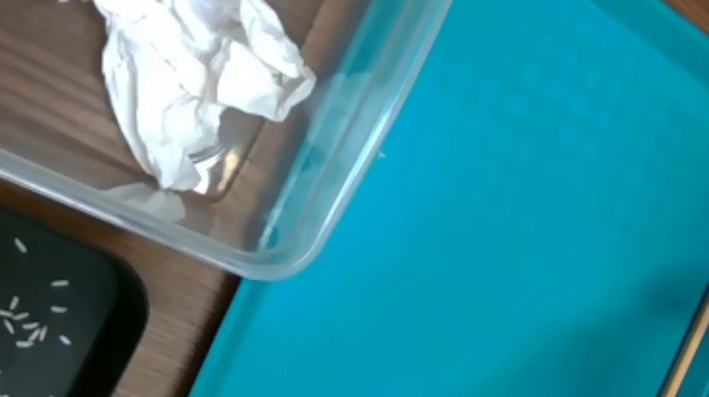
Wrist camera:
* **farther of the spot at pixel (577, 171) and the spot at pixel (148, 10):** the spot at pixel (577, 171)
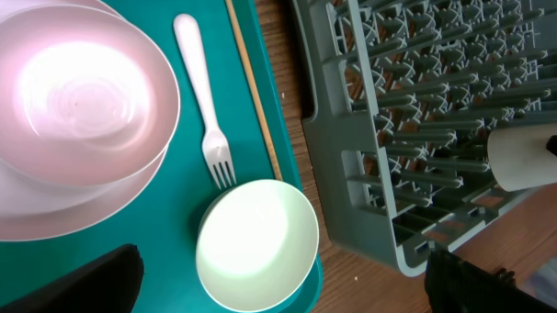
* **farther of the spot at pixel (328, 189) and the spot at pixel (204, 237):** the spot at pixel (328, 189)
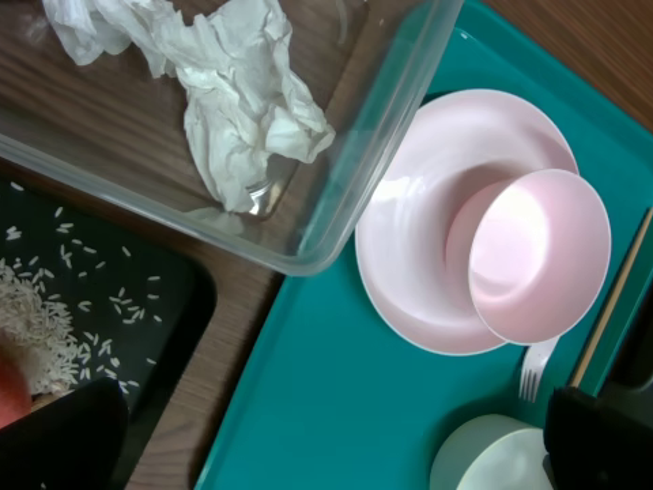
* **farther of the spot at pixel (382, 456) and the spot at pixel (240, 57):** the spot at pixel (382, 456)
